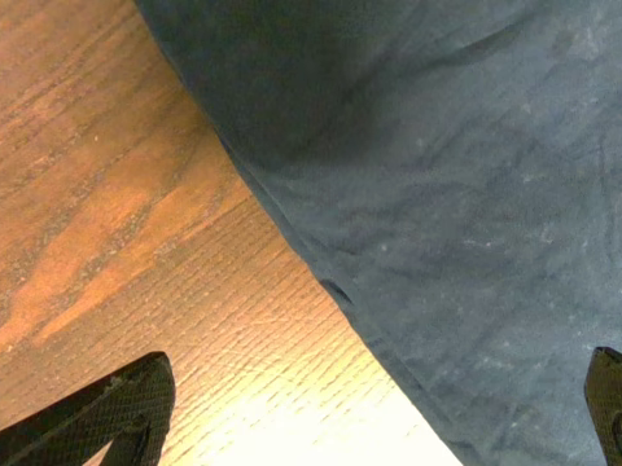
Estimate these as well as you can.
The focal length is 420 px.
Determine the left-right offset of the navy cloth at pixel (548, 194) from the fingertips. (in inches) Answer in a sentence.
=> The side offset from the fingertips to the navy cloth at pixel (548, 194) works out to 3.4 in right.
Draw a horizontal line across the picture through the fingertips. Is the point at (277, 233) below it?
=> No.
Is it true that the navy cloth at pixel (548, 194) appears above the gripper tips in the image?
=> Yes.
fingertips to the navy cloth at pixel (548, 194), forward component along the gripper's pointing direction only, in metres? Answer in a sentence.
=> Along the gripper's pointing direction, the navy cloth at pixel (548, 194) lies ahead of the fingertips by 0.130 m.
